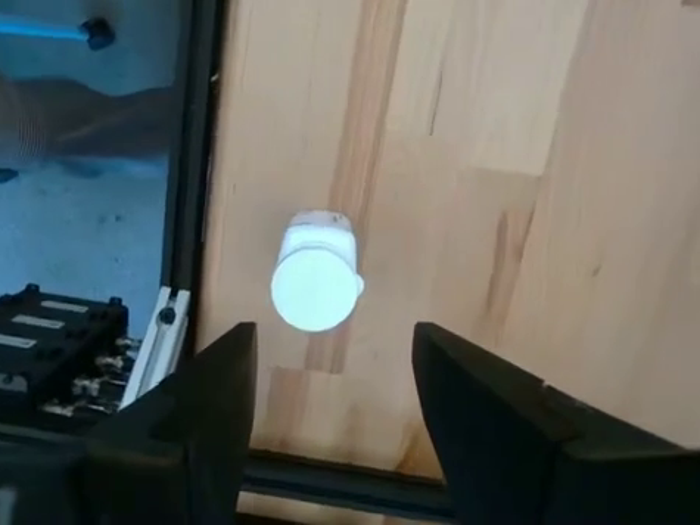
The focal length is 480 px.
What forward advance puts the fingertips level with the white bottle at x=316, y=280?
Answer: It's 10.3 centimeters.
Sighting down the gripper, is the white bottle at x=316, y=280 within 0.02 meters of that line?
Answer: no
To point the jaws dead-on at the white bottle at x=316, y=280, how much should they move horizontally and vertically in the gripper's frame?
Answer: Move 0.4 centimeters to the left and 3.0 centimeters down.
